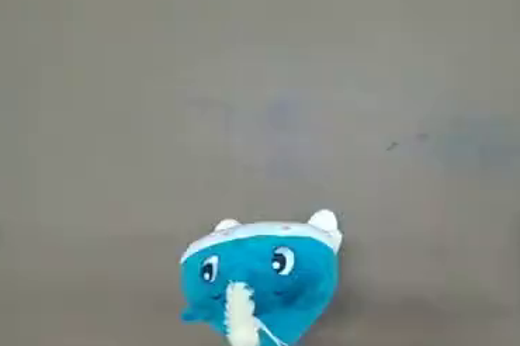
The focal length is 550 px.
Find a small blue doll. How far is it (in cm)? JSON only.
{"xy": [256, 280], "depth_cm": 43.8}
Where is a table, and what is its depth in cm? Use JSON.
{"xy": [51, 90], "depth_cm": 60.3}
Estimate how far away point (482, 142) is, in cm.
59.1
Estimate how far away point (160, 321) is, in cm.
63.0
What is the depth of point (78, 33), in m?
0.595
